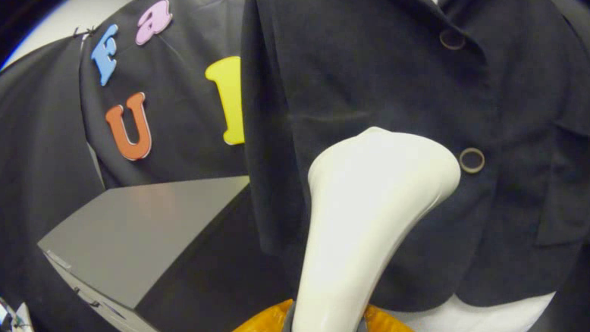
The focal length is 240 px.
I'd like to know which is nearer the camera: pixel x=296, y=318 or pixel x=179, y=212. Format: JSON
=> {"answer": "pixel x=296, y=318"}
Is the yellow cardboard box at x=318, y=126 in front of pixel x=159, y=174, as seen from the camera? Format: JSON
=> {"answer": null}
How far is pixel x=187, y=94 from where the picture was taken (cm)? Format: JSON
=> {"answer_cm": 71}
